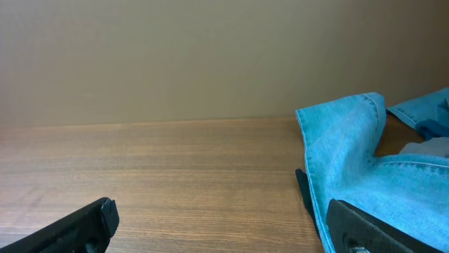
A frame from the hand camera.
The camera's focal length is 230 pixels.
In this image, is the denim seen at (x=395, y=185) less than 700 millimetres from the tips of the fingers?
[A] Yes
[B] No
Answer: [A]
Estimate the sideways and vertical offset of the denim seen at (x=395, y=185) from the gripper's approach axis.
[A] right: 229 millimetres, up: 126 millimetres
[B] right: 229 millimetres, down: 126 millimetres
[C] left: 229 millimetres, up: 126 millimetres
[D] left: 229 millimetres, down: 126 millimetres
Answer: [B]
